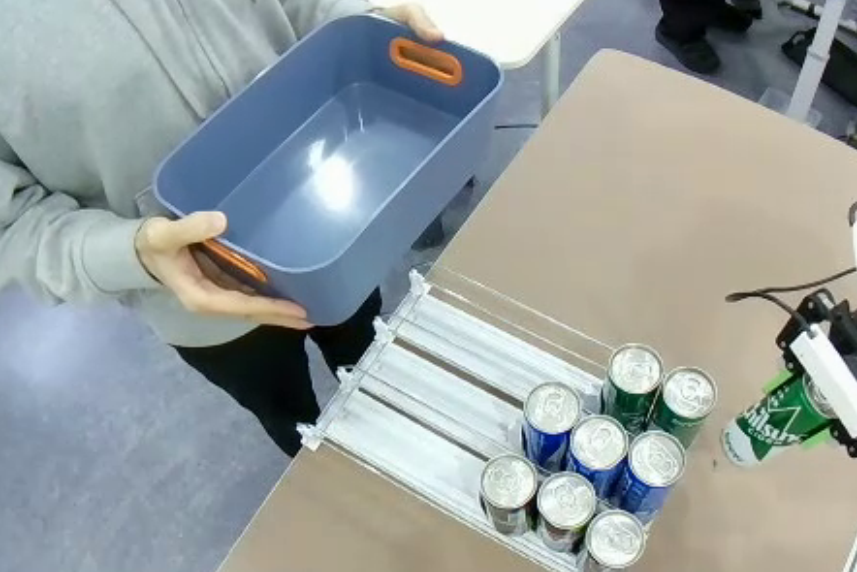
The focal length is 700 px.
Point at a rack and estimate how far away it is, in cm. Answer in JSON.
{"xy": [431, 402], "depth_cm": 77.8}
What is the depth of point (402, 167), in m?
0.631
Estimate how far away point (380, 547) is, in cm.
71.9
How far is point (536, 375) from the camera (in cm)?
78.4
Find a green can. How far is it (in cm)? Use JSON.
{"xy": [634, 373], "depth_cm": 63.0}
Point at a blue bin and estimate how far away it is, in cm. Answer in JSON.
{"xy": [332, 159], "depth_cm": 63.9}
